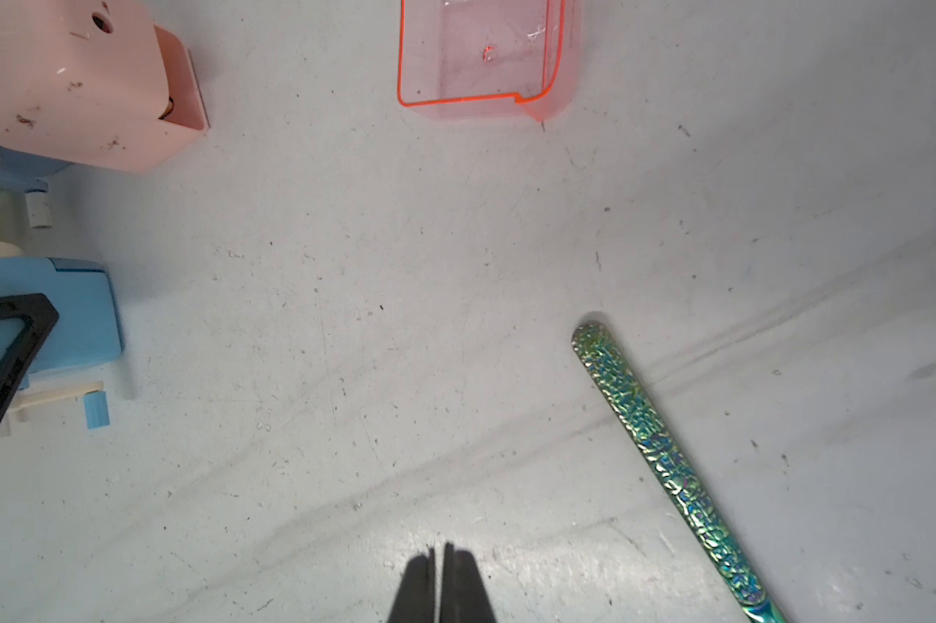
Query: Work out how far the gripper fingertips are from the iridescent handle at (595,345).
[A] 15 inches [B] 8 inches [C] 4 inches [D] 2 inches
Result: C
